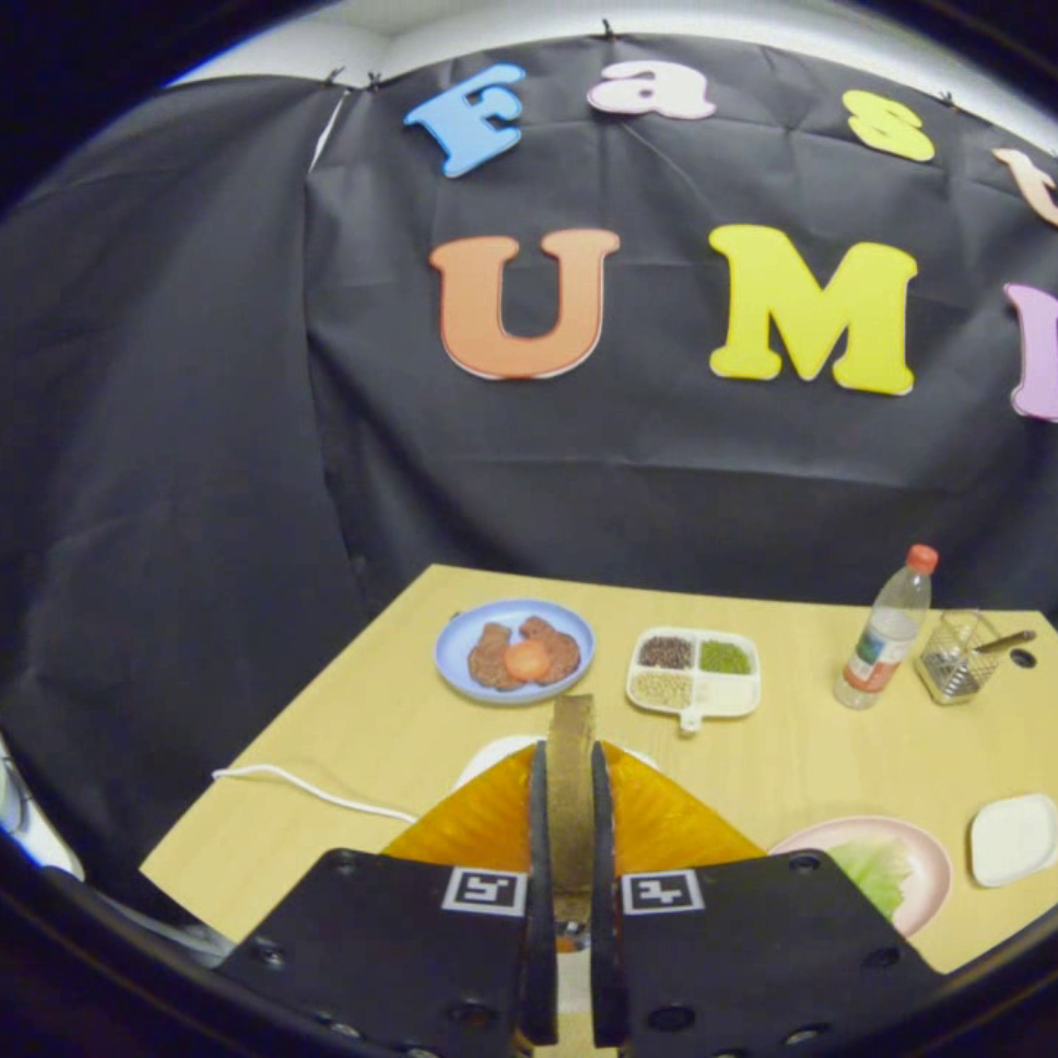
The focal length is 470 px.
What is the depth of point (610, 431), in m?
0.77
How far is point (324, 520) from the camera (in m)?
0.80
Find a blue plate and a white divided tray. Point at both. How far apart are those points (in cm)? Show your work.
Blue plate: at (509, 612), depth ≈ 65.1 cm
White divided tray: at (711, 692), depth ≈ 50.7 cm
Difference across the image ≈ 26.8 cm
Depth difference = 65.1 − 50.7 = 14.4 cm
Straight-line distance = √(difference across the image² + depth difference²) = √(26.8² + 14.4²) = 30.4 cm
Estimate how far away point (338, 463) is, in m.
0.79
